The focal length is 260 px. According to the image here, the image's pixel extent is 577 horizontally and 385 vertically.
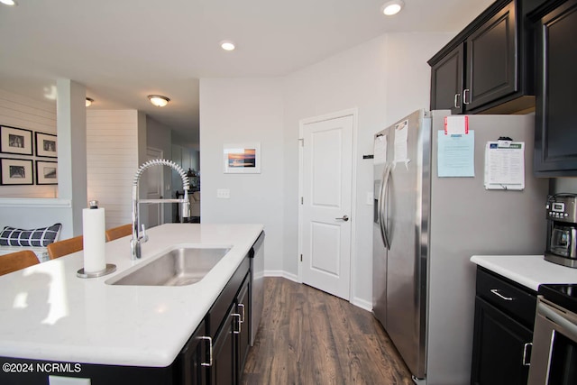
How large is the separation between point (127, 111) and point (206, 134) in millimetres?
2781

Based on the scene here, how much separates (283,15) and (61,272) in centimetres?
237

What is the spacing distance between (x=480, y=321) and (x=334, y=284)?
5.48ft

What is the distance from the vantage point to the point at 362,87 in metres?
2.70

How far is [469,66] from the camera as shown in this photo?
1.89 meters

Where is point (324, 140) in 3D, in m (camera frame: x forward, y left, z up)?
(3.07, -0.42, 0.62)

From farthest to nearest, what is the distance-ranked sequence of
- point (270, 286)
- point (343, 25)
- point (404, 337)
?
1. point (270, 286)
2. point (343, 25)
3. point (404, 337)

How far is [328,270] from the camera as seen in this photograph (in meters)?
3.04

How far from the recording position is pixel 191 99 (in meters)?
4.57

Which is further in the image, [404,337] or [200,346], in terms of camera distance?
[404,337]

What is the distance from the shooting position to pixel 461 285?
1.59 meters

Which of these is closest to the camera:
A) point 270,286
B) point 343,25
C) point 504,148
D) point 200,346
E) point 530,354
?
point 200,346

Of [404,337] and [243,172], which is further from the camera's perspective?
[243,172]

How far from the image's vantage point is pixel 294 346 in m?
2.04

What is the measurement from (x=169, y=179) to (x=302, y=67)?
5.27 m

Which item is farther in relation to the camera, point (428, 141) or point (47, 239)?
point (47, 239)

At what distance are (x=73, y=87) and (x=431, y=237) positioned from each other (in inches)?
188

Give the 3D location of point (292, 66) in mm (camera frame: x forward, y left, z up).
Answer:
(3211, -50, 1559)

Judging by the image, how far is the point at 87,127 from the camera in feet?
17.0

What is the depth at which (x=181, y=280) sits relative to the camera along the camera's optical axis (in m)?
1.57

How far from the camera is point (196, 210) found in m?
8.56

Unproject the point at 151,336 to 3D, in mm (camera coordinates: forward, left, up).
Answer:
(682, 358, -378)

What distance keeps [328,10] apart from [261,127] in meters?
1.68
